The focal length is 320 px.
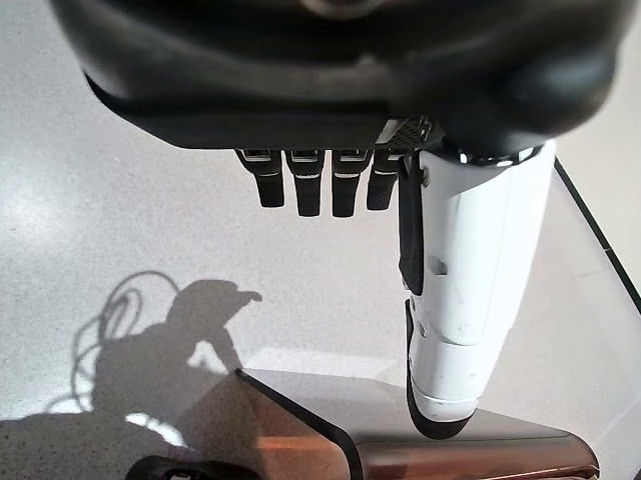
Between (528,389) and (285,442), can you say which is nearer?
(285,442)

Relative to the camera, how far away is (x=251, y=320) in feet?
1.788

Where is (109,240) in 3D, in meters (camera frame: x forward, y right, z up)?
(0.493, -0.332, -0.007)

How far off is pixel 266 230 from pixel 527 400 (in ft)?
2.453

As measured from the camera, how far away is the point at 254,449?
0.475 m

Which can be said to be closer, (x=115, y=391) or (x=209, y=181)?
(x=115, y=391)

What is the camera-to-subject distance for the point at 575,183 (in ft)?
4.446

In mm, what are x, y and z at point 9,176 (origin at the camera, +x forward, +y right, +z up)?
(467, -462, 86)

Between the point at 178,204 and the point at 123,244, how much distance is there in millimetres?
108

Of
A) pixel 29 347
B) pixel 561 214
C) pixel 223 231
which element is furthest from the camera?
pixel 561 214

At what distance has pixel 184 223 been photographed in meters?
0.555

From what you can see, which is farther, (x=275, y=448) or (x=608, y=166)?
(x=608, y=166)

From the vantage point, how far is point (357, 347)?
0.613 m

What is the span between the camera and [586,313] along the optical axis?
105.5 cm

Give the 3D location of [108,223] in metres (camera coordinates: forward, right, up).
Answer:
(0.501, -0.340, 0.019)

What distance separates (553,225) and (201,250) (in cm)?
120.9

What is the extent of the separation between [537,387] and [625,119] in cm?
110.1

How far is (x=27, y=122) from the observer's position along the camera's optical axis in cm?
50.5

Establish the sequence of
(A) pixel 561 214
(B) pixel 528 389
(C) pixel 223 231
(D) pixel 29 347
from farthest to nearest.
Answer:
(A) pixel 561 214, (B) pixel 528 389, (C) pixel 223 231, (D) pixel 29 347

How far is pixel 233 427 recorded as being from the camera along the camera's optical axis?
0.474 metres

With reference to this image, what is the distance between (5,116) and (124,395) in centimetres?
46.1

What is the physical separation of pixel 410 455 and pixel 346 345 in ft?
1.346

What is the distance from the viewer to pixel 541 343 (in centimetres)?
89.4
